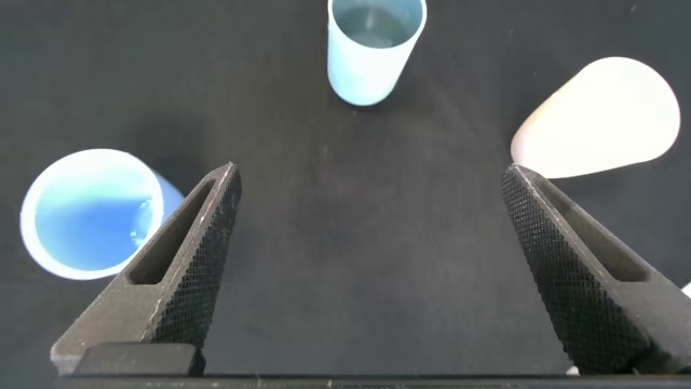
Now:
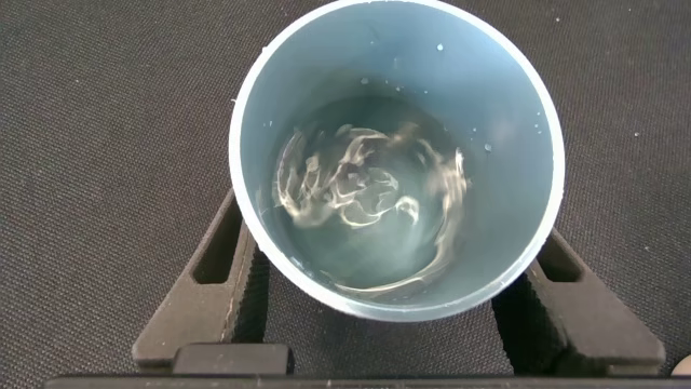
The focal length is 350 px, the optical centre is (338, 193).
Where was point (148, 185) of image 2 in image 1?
[269, 57]
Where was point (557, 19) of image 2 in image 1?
out of view
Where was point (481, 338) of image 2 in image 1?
[426, 123]
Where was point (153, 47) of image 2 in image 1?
out of view
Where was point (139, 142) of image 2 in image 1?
[262, 36]
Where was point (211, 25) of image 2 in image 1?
out of view
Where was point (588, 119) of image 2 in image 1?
[483, 26]
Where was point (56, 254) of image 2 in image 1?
[229, 88]
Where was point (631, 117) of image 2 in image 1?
[504, 25]
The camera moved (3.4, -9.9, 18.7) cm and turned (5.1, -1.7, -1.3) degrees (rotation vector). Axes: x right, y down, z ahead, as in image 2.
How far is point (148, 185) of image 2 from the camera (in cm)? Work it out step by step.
Same point in image 1: (269, 57)
Lens distortion: small
Corrected for the turn = (269, 57) rotated by (-5.1, 1.7, 1.3) degrees = (284, 91)
Parallax in x = 284 − 148 = 136 px
Pixels from centre = 284 − 338 = -54 px
Depth = (focal length × move right − pixels from centre × move ahead) / parallax = (350 × 3.4 − (-54) × 18.7) / 136 = (1190 − (-1009.8)) / 136 = 2199.8 / 136 = 16.2 cm
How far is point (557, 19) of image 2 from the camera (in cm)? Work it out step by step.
Same point in image 1: out of view, so can't triangulate
Depth ≈ 19.5 cm
